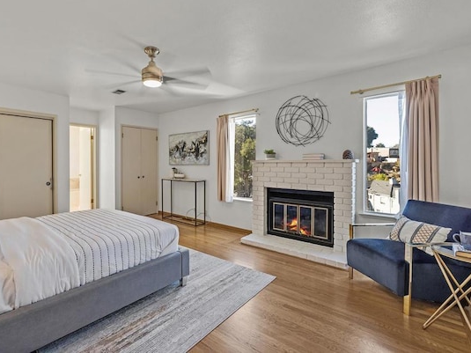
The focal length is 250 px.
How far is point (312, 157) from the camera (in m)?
3.67
